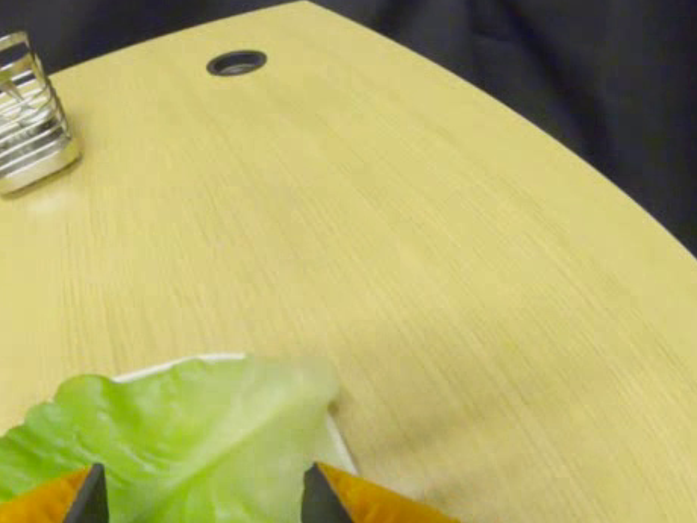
Q1. Straight-line distance, the surface at column 402, row 303 to the surface at column 214, row 114? Tell me briefly.
A1. It's about 22.8 centimetres.

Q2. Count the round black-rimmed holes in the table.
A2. Just one

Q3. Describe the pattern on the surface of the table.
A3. It has a fine, streaky wood grain running across it.

Q4. Which lies at a shorter distance from the camera: the lettuce leaf at column 176, row 482 or the wooden tabletop at column 494, row 263? Tell me briefly.
A4. Closer: the lettuce leaf

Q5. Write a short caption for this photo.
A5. Gripper over a green lettuce leaf

Q6. Judging from the image, how far is the wooden tabletop at column 494, row 263 from the lettuce leaf at column 176, row 482? Tell me briefly.
A6. The distance is about 17.5 centimetres.

